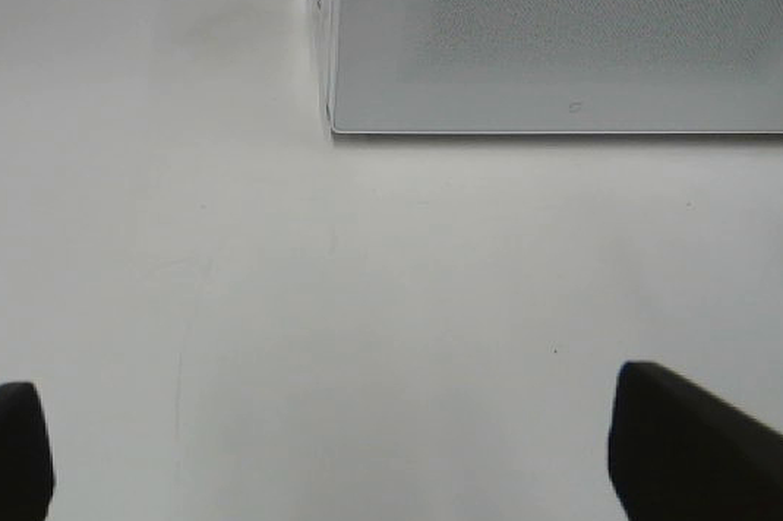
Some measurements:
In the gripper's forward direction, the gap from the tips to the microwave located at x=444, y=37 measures 39 centimetres.
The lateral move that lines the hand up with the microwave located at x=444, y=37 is 8 centimetres to the right.
